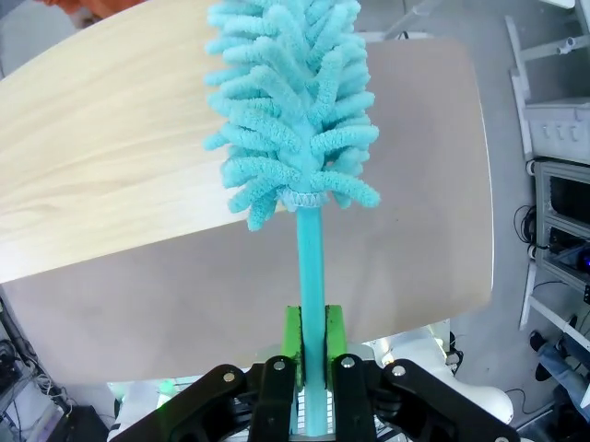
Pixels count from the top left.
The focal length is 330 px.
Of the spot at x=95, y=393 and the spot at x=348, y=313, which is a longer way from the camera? the spot at x=95, y=393
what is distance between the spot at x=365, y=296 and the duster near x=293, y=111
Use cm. 60.5 cm
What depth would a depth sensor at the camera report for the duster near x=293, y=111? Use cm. 10.6 cm
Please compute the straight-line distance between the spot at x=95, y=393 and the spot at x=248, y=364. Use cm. 179.4 cm
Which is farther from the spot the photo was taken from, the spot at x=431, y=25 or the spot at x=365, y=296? the spot at x=431, y=25
